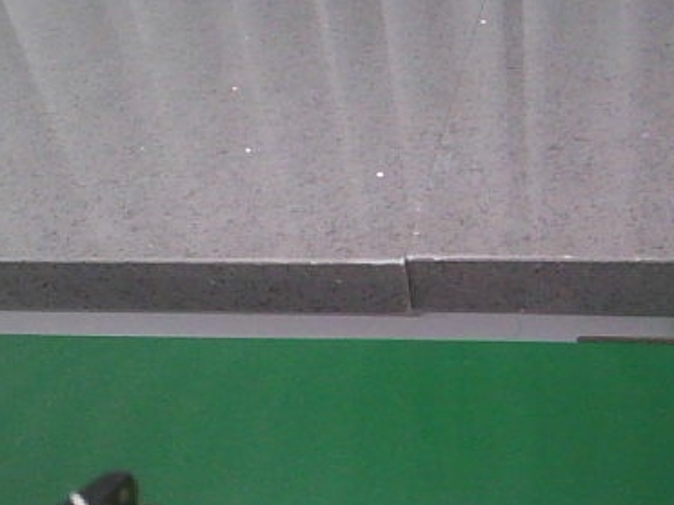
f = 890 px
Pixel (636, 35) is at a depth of 80.2 cm.
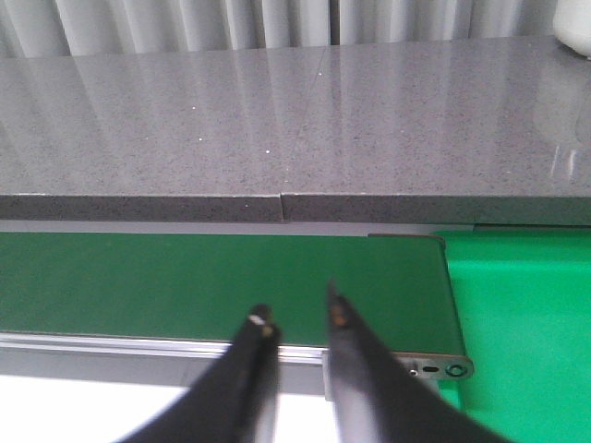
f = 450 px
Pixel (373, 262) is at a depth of 45.7 cm.
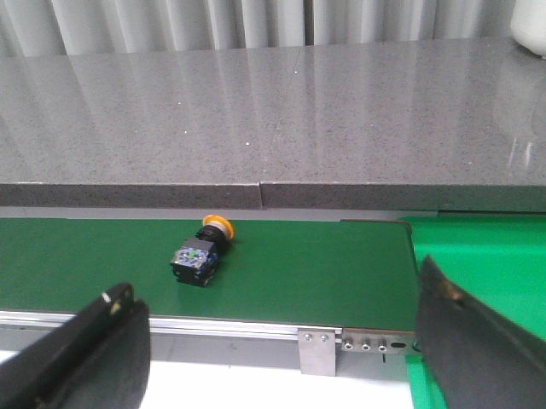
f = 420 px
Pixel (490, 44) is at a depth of 93.7 cm.
